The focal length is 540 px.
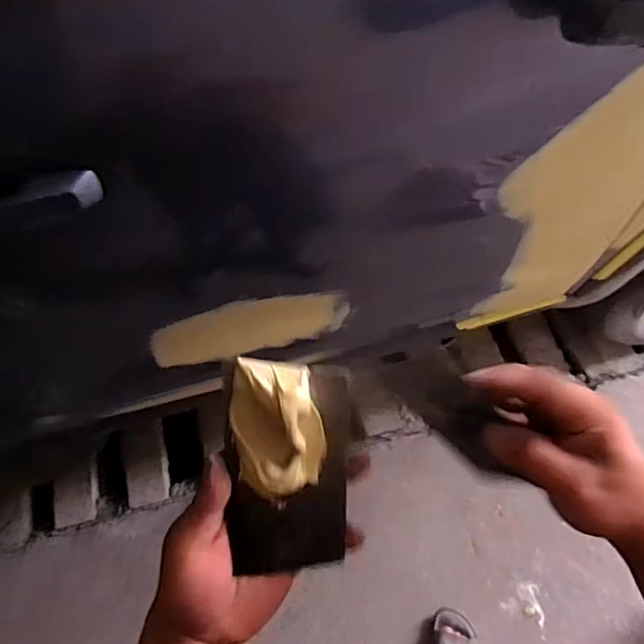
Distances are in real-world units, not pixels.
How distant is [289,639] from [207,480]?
1.09 m

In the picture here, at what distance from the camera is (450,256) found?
4.666ft

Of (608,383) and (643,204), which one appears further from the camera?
(608,383)

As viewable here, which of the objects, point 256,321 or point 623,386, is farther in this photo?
point 623,386

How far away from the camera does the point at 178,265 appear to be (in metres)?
1.44

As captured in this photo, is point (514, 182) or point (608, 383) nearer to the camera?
point (514, 182)

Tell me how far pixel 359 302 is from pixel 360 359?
6.72 inches

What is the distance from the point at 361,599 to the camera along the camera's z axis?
122.9 cm

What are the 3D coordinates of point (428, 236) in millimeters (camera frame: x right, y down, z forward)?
(279, -225, 1415)

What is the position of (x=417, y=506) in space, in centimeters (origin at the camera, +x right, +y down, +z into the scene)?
(24.0, 46.1, 134.4)

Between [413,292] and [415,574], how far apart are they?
706 millimetres

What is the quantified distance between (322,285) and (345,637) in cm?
86.9

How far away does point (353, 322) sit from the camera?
151.6 cm

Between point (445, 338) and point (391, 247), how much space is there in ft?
0.99

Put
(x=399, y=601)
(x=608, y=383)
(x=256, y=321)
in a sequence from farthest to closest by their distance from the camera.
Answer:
(x=608, y=383) > (x=399, y=601) > (x=256, y=321)

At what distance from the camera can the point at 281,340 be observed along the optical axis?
867 mm

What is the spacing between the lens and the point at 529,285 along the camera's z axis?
1006 millimetres

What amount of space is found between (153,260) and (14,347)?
0.41 meters

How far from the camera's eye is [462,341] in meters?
1.50

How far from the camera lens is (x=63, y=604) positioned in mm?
1263

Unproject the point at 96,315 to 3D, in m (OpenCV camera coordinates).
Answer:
(-0.598, -0.018, 1.427)

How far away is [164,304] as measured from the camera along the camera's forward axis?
1.48 meters

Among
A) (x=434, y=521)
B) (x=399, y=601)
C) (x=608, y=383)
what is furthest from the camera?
(x=608, y=383)
